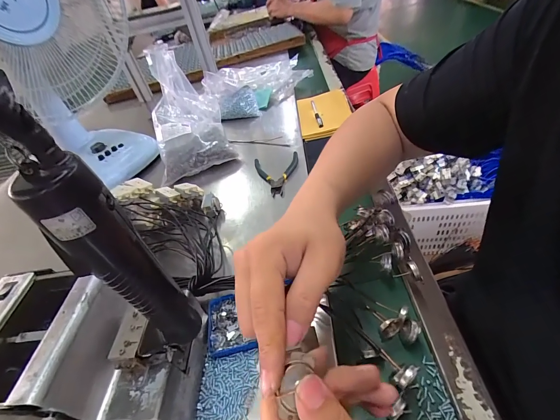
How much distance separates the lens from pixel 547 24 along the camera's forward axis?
22.1cm

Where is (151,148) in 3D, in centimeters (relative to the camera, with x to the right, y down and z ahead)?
(-31.6, -15.0, 71.6)

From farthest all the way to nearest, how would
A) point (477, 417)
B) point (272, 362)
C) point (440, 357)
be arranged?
point (440, 357) → point (477, 417) → point (272, 362)

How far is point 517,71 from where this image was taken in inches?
9.66

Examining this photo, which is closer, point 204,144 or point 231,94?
point 204,144

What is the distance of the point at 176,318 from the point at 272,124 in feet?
2.193

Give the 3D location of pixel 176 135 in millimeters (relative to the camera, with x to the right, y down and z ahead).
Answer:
(-227, -162, 639)

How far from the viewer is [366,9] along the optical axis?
4.456 ft

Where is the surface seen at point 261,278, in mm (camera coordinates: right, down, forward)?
(-12, 43, 184)

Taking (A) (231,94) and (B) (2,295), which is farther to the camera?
(A) (231,94)

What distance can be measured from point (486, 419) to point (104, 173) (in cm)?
72.4

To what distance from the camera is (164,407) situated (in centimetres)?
24.9

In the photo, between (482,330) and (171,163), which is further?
(171,163)

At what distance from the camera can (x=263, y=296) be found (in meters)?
0.177

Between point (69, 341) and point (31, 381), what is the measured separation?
32 mm

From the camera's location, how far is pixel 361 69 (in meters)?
1.561

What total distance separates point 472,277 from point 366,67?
149.6 cm

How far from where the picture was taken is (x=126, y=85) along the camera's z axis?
106.6 centimetres

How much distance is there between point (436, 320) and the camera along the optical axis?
344 millimetres

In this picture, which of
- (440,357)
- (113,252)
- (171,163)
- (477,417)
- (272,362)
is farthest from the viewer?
(171,163)

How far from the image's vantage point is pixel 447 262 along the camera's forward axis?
1.050 m

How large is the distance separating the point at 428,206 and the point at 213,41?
1.338m

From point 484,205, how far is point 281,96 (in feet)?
2.726
